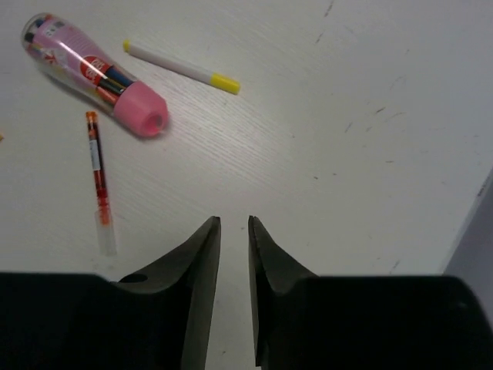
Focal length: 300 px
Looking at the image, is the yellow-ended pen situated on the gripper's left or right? left
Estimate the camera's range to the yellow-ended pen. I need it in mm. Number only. 308
